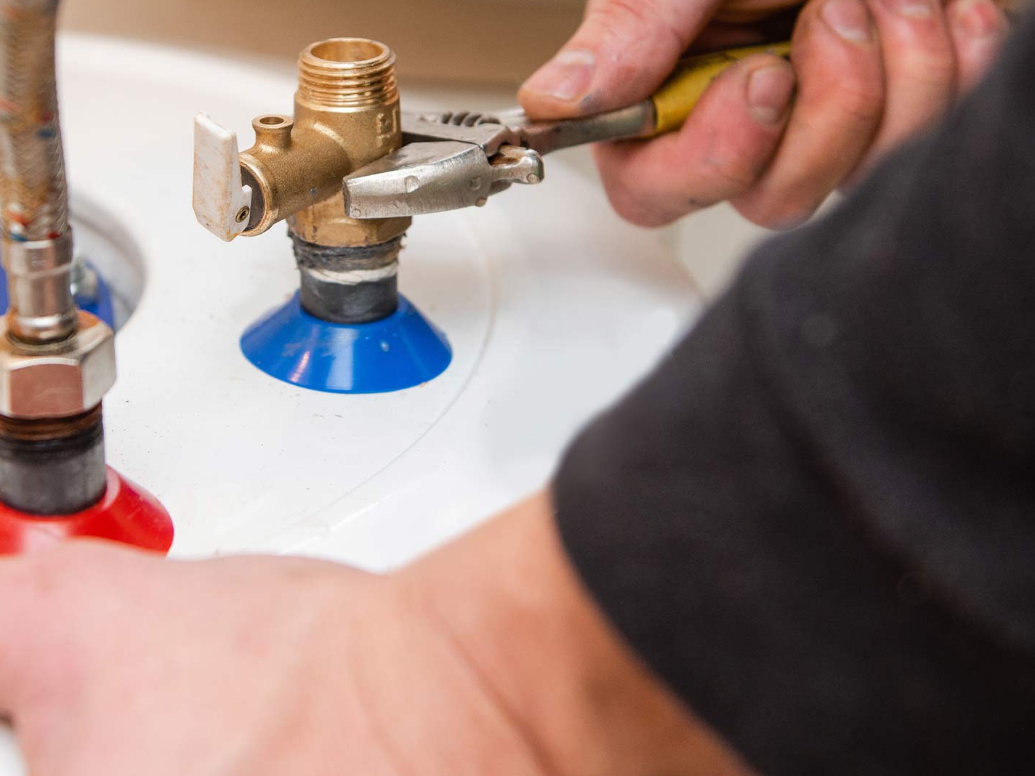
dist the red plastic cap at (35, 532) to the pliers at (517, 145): 14.7 cm.
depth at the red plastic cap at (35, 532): 42.3 cm.
